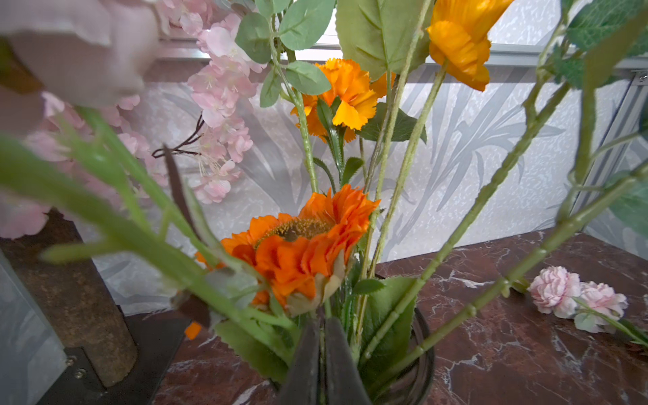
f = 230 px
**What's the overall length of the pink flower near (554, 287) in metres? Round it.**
0.07

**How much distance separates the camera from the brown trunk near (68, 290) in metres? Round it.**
0.24

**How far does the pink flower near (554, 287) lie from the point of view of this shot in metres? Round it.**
0.35

